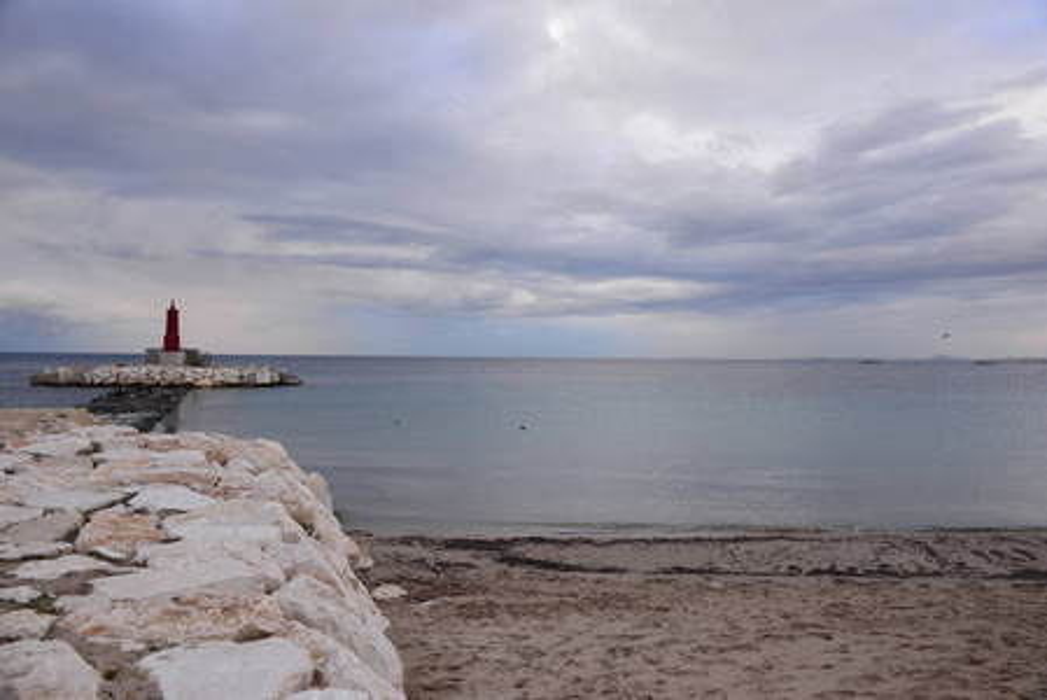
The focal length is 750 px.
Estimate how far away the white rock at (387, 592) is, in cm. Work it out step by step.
Edges: (371, 595), (404, 588)
Physical span: about 33.1 cm
Apparent span = sqrt((404 - 371)^2 + (595 - 588)^2) = 34 px
Depth = focal length * physical span / apparent span = 750 * 33.1 / 34 = 730.1 cm
